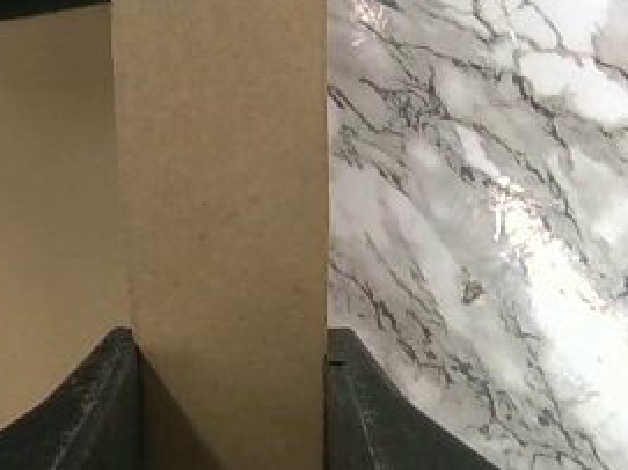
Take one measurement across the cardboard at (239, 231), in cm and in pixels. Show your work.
True span ≈ 2.8 cm
Edge pixels: (125, 236), (329, 228)
Apparent span = √((329 - 125)² + (236 - 228)²) = 204 px
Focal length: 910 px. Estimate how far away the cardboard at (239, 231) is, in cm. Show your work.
Distance = focal length × true span / apparent span = 910 × 2.8 / 204 = 12.5 cm
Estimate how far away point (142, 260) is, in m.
0.127
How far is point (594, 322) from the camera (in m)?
0.251
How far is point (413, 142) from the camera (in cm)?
25.1
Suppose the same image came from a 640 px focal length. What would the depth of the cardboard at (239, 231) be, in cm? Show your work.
Distance = focal length × true span / apparent span = 640 × 2.8 / 204 = 8.8 cm
